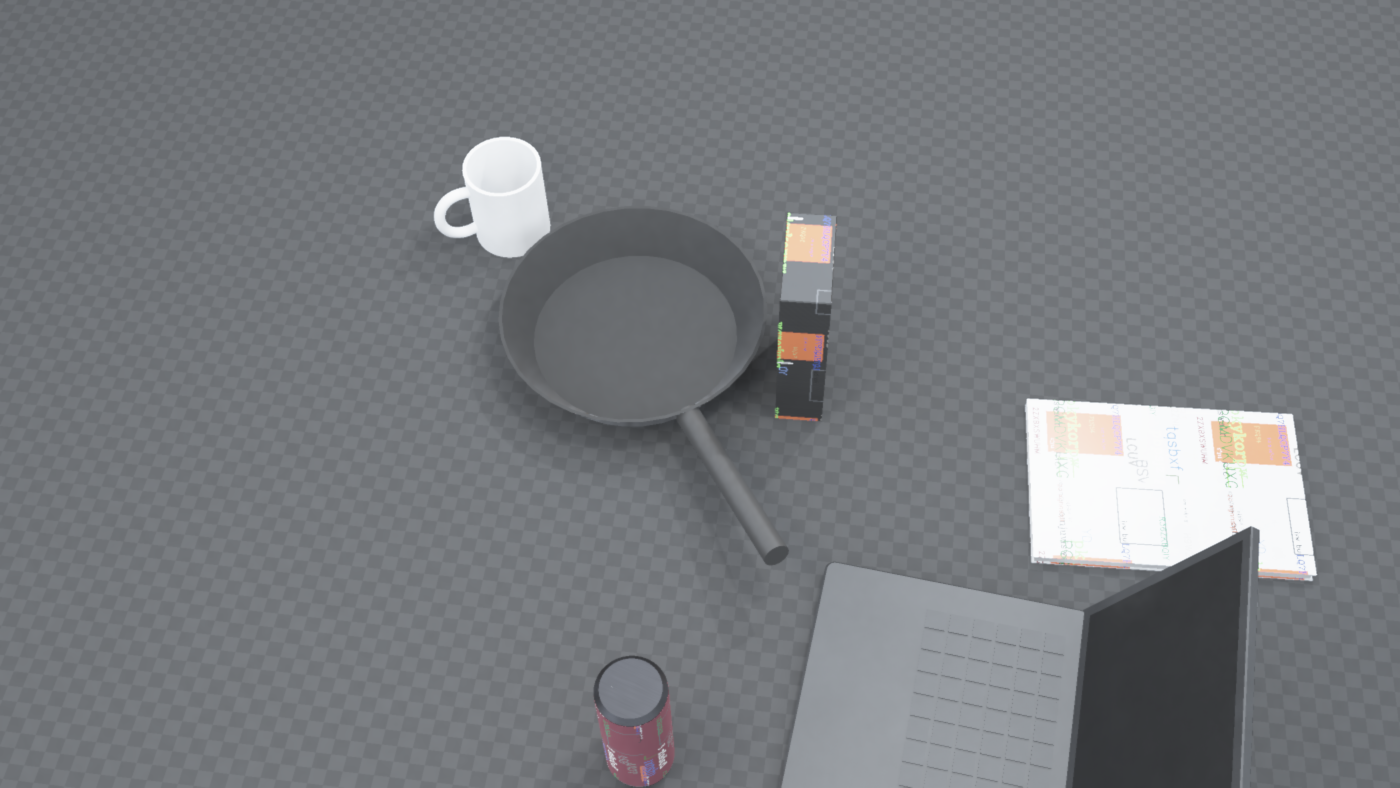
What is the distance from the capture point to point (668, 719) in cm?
110.8

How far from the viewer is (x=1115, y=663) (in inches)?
45.90

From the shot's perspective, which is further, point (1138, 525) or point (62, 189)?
point (62, 189)

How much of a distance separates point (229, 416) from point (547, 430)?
28.6cm

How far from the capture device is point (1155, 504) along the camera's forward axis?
1292 mm

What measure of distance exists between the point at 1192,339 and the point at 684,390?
46.4 centimetres

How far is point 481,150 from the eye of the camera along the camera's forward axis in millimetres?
1429

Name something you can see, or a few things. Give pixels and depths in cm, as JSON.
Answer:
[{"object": "can", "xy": [635, 720], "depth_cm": 106.9}, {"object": "pan", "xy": [642, 330], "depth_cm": 141.1}]

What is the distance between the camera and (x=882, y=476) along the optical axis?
1325mm

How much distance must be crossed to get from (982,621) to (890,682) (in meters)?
0.092

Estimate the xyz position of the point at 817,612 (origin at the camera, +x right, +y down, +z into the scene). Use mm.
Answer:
(95, 177, 1244)

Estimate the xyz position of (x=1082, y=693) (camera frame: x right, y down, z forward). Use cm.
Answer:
(29.6, 23.2, 119.1)

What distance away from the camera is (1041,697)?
3.935 ft

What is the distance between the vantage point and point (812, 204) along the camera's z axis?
1494 mm

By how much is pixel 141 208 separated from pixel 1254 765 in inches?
44.41

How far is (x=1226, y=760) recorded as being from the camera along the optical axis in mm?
1001

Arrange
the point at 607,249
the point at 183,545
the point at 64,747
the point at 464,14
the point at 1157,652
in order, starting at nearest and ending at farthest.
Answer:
the point at 1157,652, the point at 64,747, the point at 183,545, the point at 607,249, the point at 464,14

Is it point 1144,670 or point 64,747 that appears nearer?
point 1144,670
